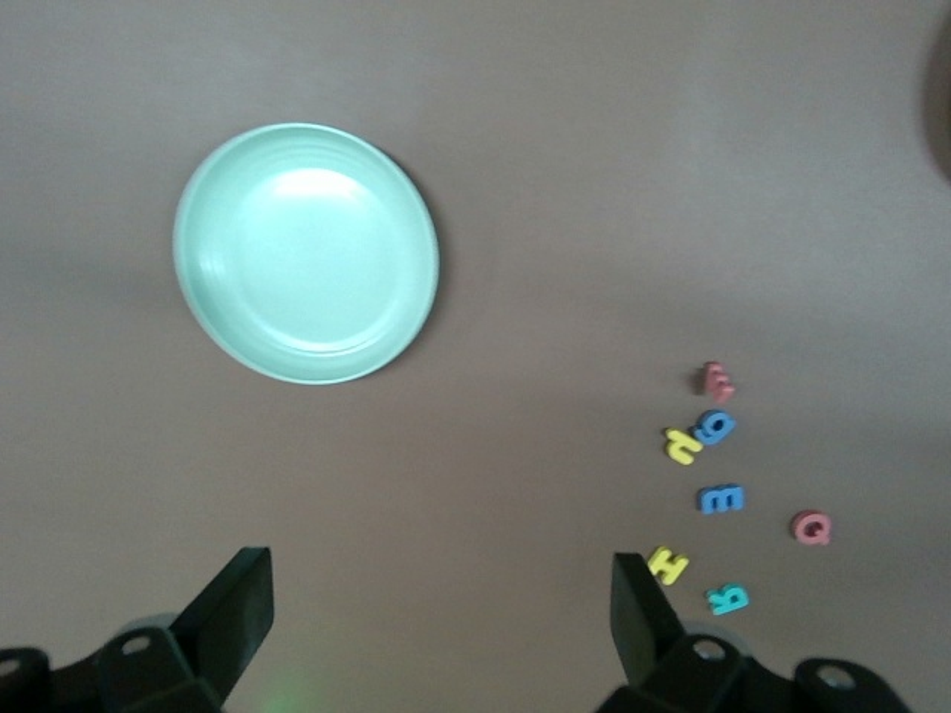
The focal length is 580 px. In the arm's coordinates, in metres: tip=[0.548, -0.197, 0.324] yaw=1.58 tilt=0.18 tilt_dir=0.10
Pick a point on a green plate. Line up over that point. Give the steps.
Green plate: pixel (306, 253)
Going straight down, the gripper lands at: (461, 334)
Gap right in the image ≈ -0.121 m
Gap up in the image ≈ 0.070 m
Image right, in the arm's axes = (cos(yaw), sin(yaw)) = (cos(1.58), sin(1.58)) = (-0.009, 1.000)
Image up, in the arm's axes = (-sin(yaw), cos(yaw)) = (-1.000, -0.009)
Move = gap right · image right + gap up · image up = -0.121 · (-0.009, 1.000) + 0.070 · (-1.000, -0.009) = (-0.069, -0.122) m
Target = tip + move = (0.548, -0.197) + (-0.069, -0.122) = (0.479, -0.319) m
Length of the move = √((-0.069)² + (-0.122)²) = 0.140 m
Lined up to begin with (within 0.02 m)? 0.140 ≥ 0.02, so no
